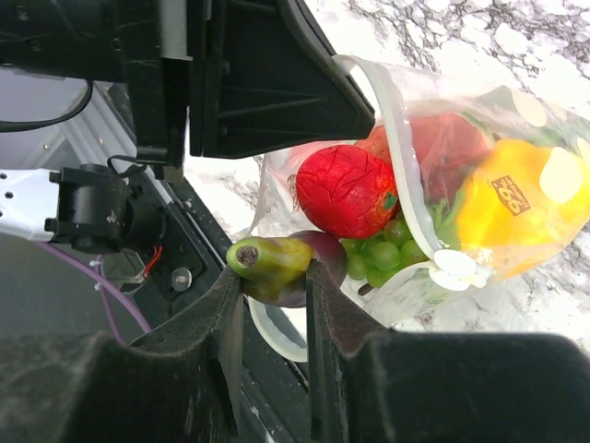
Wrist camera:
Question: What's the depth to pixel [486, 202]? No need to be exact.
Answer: 21 centimetres.

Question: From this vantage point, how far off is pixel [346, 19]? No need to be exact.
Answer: The depth is 43 centimetres.

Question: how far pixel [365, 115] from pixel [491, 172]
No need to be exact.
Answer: roughly 10 centimetres

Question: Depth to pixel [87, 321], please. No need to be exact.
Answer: 50 centimetres.

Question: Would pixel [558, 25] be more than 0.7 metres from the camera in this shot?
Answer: No.

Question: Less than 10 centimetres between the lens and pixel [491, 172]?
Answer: No.

